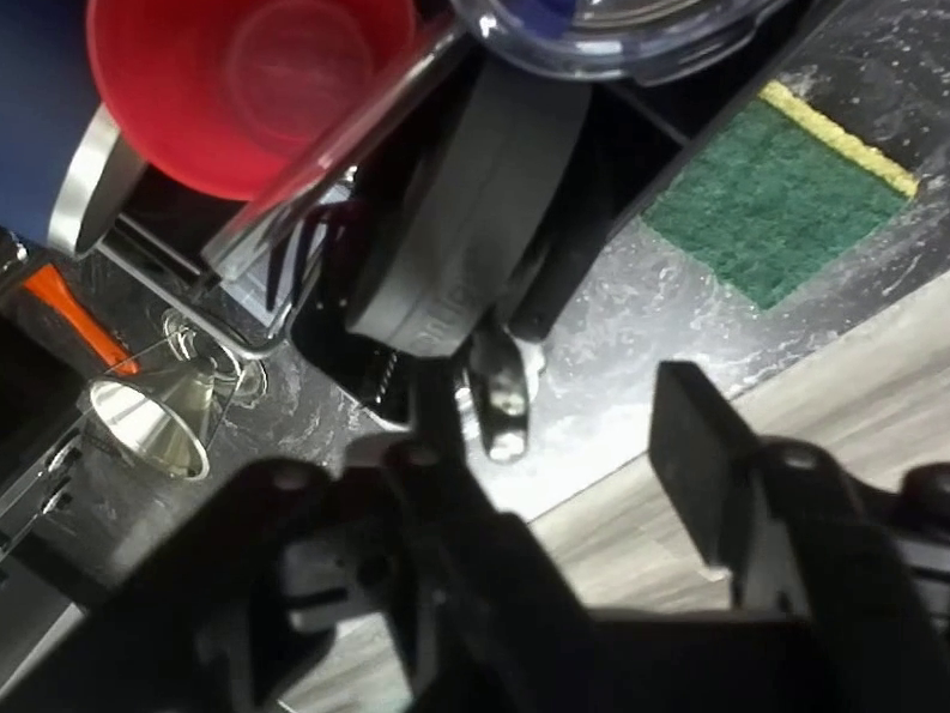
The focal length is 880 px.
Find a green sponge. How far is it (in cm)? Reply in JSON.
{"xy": [767, 207], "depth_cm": 35.4}
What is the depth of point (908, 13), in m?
0.30
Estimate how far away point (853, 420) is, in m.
1.57
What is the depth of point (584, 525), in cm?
230.0
